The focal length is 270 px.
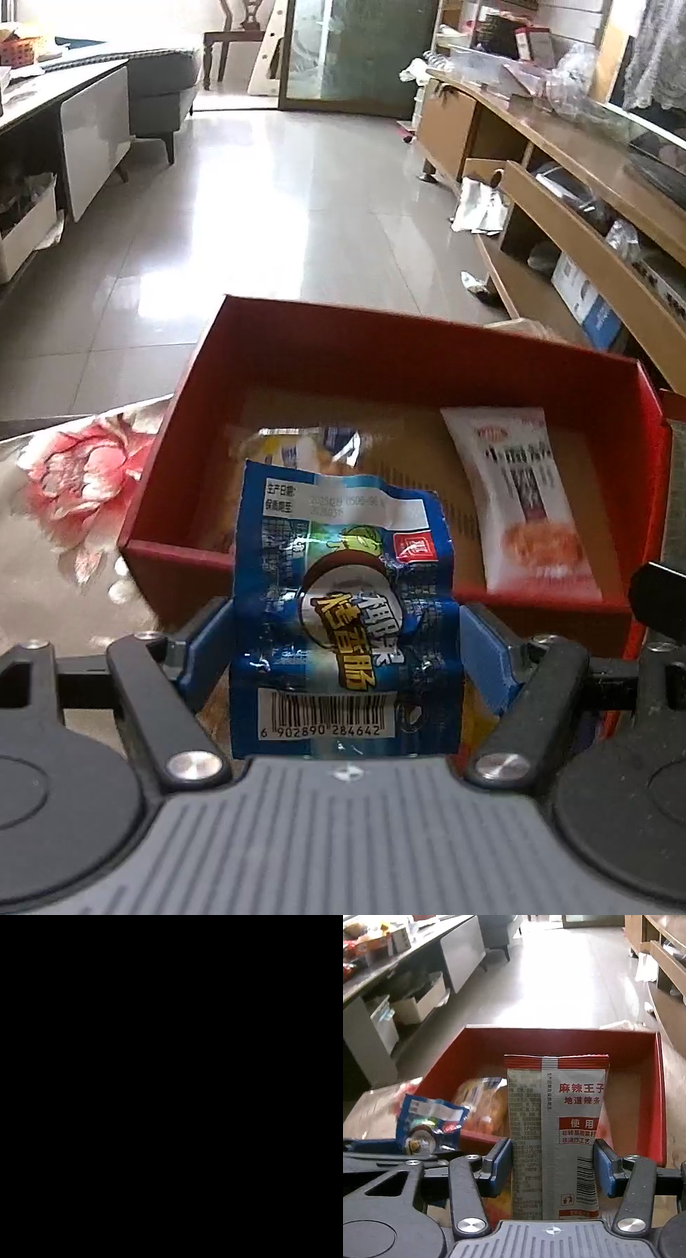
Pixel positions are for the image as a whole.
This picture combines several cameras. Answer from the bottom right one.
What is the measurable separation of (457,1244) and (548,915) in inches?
131.77

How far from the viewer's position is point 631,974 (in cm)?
120.4

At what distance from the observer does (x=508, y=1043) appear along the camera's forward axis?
0.375 m

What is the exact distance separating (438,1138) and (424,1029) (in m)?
0.779

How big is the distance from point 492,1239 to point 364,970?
966 mm

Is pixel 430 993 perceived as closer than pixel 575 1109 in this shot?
No

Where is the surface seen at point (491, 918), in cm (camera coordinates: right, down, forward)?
(-17.3, -99.7, 140.1)

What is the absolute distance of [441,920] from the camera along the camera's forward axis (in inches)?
55.19

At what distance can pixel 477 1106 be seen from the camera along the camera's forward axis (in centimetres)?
31.0

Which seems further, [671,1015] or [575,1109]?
[671,1015]

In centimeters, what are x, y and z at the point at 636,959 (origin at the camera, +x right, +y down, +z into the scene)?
(69.0, -74.7, 135.1)

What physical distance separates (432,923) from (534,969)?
2.220 feet

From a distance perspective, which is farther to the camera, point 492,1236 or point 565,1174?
point 565,1174

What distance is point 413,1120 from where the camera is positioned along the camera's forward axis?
8.33 inches

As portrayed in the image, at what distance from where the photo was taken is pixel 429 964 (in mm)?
1002

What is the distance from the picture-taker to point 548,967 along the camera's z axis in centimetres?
142.3

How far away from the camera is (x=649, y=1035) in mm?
290

